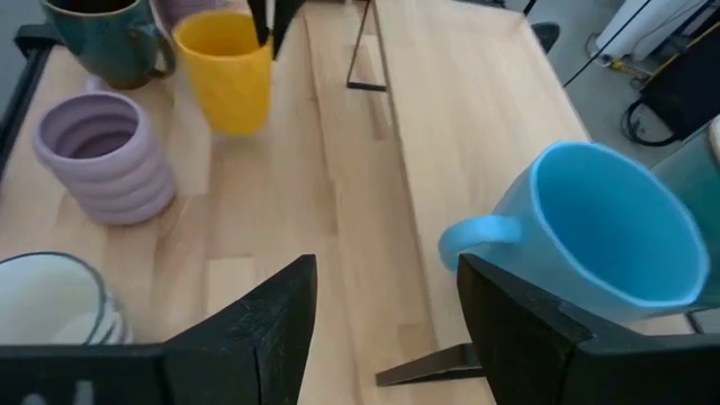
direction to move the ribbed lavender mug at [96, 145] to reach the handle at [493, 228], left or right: right
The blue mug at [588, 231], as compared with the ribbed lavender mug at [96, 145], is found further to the right in the image.
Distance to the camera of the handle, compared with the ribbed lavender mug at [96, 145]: closer.
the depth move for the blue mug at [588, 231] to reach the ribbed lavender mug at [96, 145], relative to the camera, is farther
